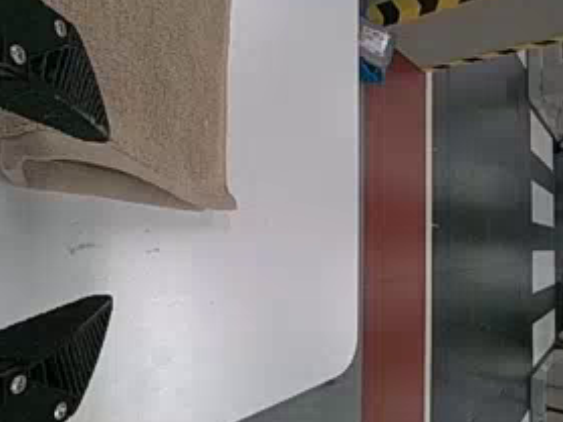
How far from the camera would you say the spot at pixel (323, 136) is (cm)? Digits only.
44.9
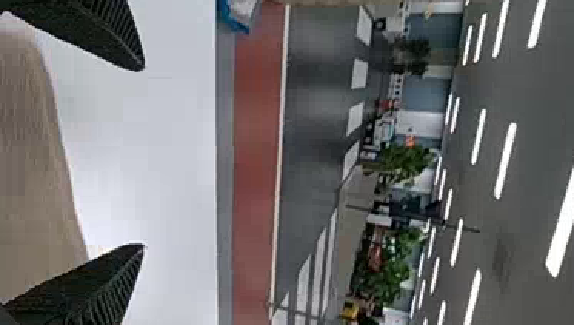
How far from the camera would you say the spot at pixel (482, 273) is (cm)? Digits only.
594.2
